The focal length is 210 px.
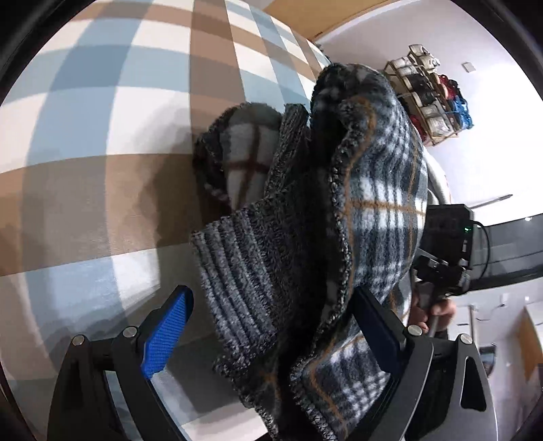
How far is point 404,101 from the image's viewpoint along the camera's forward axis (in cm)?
98.2

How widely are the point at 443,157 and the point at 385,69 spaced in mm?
744

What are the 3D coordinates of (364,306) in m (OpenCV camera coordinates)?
(0.045, 0.036, 0.090)

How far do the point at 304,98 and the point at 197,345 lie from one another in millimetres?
312

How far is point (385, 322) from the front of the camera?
0.073m

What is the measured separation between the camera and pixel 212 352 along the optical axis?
0.117 m

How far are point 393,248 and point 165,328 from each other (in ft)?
0.403

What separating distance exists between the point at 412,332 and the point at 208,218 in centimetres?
13.1

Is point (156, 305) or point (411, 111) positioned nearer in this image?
point (156, 305)

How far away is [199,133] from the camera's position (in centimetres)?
13.7

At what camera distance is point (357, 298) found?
9.7cm

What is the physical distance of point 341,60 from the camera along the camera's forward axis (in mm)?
1345

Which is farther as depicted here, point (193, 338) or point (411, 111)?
point (411, 111)

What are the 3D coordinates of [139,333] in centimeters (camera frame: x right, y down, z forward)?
(-5.2, 4.0, 6.3)

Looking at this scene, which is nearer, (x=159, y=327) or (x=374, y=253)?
(x=159, y=327)

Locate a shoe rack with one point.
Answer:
[431, 98]

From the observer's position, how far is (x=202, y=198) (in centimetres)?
13.3

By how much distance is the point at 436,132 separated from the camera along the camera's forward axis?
0.850 m
